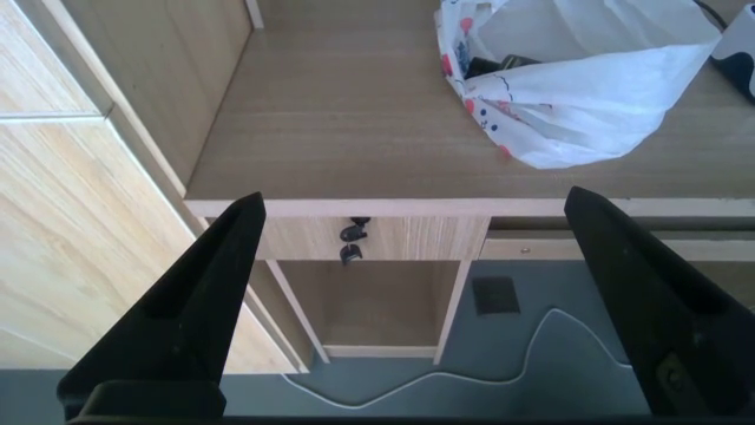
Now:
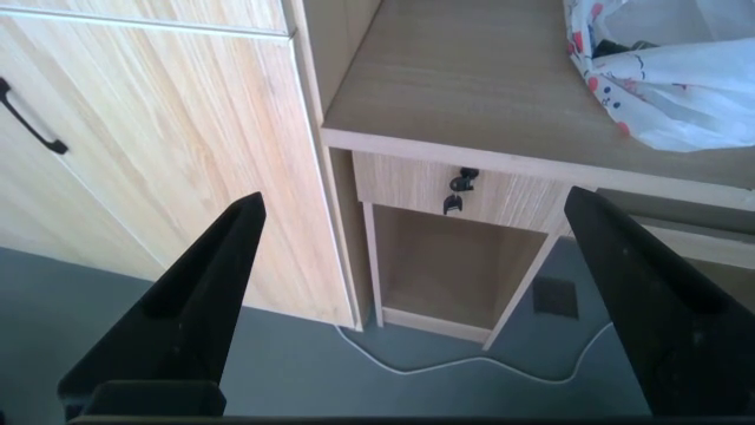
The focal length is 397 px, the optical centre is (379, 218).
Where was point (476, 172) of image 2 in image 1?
[366, 219]
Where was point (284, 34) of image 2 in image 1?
[97, 114]
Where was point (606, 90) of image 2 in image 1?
[483, 112]
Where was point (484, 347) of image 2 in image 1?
[434, 362]
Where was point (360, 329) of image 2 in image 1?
[306, 371]
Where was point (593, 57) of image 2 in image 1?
[466, 79]
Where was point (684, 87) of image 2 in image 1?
[551, 106]
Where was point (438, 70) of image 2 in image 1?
[312, 110]
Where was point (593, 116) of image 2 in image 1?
[476, 140]
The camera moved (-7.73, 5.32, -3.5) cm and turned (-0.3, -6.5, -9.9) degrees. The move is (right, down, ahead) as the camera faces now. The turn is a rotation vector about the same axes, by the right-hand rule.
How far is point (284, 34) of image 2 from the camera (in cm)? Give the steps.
Match in image 1: (97, 114)
Lens distortion: small
Without the rotation = (97, 114) rotated by (0.3, 6.5, 9.9) degrees = (180, 79)
Shift in x = 180 − 284 = -104 px
Pixels from centre = 180 − 379 = -199 px
Depth = (focal length × move right − pixels from centre × move ahead) / shift = (397 × (-7.73) − (-199) × (-3.5)) / (-104) = (-3068.81 − 696.5) / (-104) = -3765.31 / (-104) = 36.2 cm
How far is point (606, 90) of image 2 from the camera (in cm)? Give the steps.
Match in image 1: (483, 112)
Lens distortion: small
Without the rotation = (483, 112) rotated by (0.3, 6.5, 9.9) degrees = (551, 130)
Shift in x = 551 − 606 = -55 px
Pixels from centre = 551 − 379 = 172 px
Depth = (focal length × move right − pixels from centre × move ahead) / shift = (397 × (-7.73) − 172 × (-3.5)) / (-55) = (-3068.81 − (-602)) / (-55) = -2466.81 / (-55) = 44.9 cm
